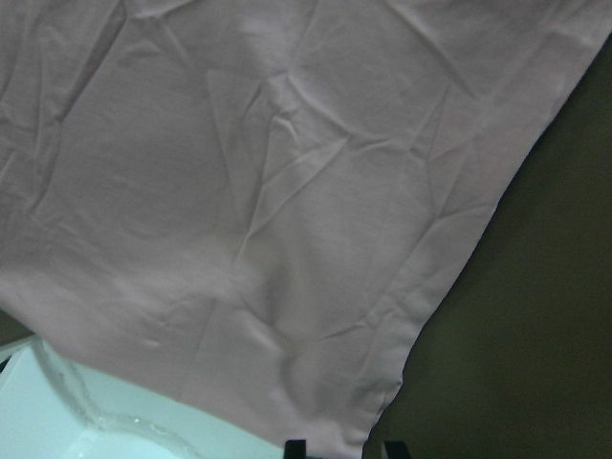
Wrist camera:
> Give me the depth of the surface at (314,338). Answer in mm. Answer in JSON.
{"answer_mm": 247}
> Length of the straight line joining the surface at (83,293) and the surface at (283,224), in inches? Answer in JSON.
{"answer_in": 5.5}
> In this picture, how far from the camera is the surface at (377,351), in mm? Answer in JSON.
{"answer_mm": 243}
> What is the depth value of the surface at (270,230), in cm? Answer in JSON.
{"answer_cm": 23.4}
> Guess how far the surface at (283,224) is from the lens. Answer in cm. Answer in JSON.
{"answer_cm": 23.1}
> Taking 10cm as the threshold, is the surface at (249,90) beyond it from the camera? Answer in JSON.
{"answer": true}
